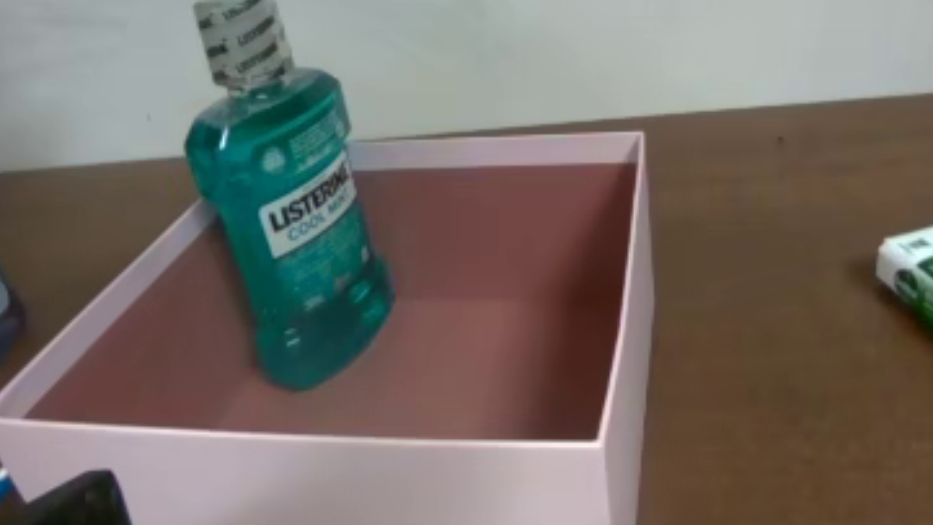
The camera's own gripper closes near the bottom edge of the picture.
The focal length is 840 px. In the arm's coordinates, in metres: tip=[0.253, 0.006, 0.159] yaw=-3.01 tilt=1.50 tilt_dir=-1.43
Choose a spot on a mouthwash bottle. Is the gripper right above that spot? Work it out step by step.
Mouthwash bottle: pixel (267, 135)
Spot straight below the gripper: below the image
Gap right in the image ≈ -0.115 m
Gap up in the image ≈ 0.242 m
Image right, in the arm's axes = (cos(yaw), sin(yaw)) = (cos(-3.01), sin(-3.01)) = (-0.991, -0.131)
Image up, in the arm's axes = (-sin(yaw), cos(yaw)) = (0.131, -0.991)
Move = gap right × image right + gap up × image up = -0.115 × (-0.991, -0.131) + 0.242 × (0.131, -0.991) = (0.146, -0.225) m
New position = tip + move = (0.253, 0.006) + (0.146, -0.225) = (0.399, -0.219) m
Distance to move = √(0.146² + (-0.225)²) = 0.268 m
Lined up (within 0.02 m)? 0.268 ≥ 0.02, so no
